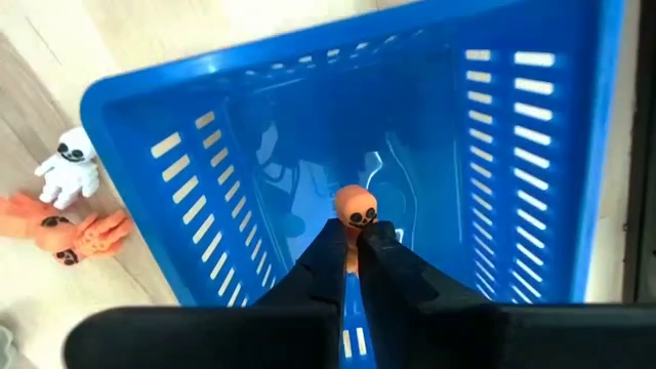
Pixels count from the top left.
distance camera to the spot at pixel [526, 116] (centimeters):
9.5
lens-to-spot at pixel [259, 185] distance (centimeters):
14.1
the spot at pixel [254, 106] / the spot at pixel [68, 67] distance (centimeters):
7.0
estimated 3D distance, the spot at pixel [328, 43] to the spot at pixel [142, 230] (centimeters):
6.6
sensor-to-spot at pixel [254, 106] distance (centimeters):
12.7
larger camera distance the spot at pixel [328, 43] or the spot at pixel [68, 67]:
spot at pixel [68, 67]
range to the spot at pixel [142, 230] (centimeters):
8.7
distance from camera to the spot at pixel [164, 68] (centimeters):
6.9
